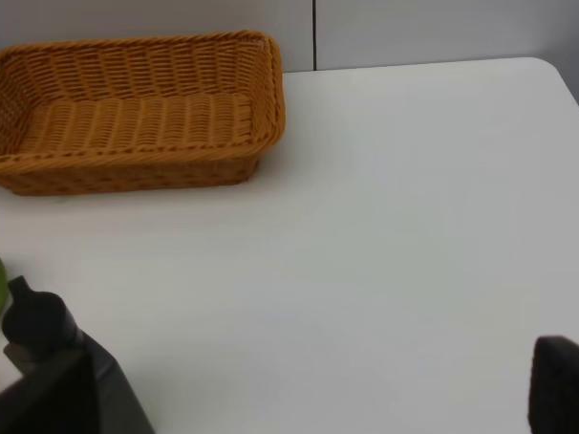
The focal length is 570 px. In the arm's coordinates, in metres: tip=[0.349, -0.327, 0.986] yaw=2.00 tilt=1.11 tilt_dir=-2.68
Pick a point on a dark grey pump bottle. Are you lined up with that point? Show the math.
Dark grey pump bottle: at (39, 326)
Spot straight below the gripper: below the image
Error right in the image: about -0.128 m
Error up in the image: about 0.085 m
Image right, in the arm's axes = (cos(yaw), sin(yaw)) = (cos(2.00), sin(2.00)) = (-0.416, 0.909)
Image up, in the arm's axes = (-sin(yaw), cos(yaw)) = (-0.909, -0.416)
Move = error right * image right + error up * image up = -0.128 * (-0.416, 0.909) + 0.085 * (-0.909, -0.416) = (-0.024, -0.152) m
Target = tip + move = (0.349, -0.327) + (-0.024, -0.152) = (0.325, -0.479) m
Distance to move = sqrt((-0.024)^2 + (-0.152)^2) = 0.154 m
Lined up (within 0.02 m)? 0.154 >= 0.02, so no
